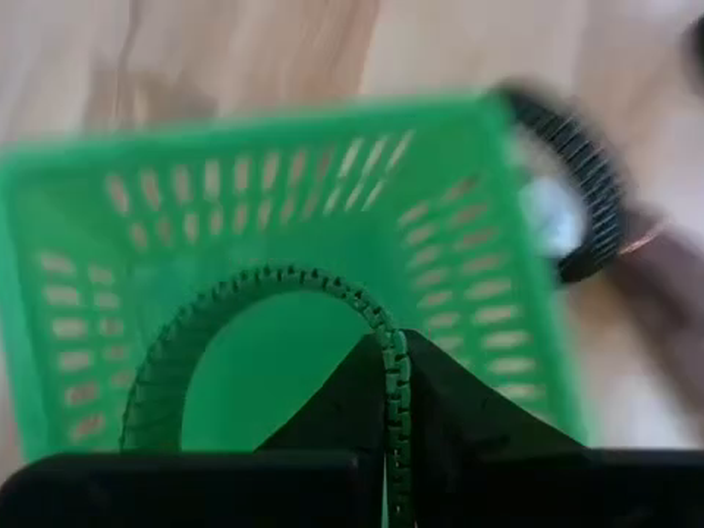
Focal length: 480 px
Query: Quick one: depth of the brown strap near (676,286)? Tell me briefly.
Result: The camera is 16.6 cm from the brown strap near (676,286).
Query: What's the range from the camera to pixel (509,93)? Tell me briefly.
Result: I'd estimate 15.4 cm.
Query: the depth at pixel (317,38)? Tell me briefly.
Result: It's roughly 17.0 cm from the lens.
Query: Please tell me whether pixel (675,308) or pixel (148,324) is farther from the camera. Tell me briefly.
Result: Pixel (675,308) sits farther back.
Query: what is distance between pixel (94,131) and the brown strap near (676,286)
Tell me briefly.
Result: Approximately 20.1 cm.
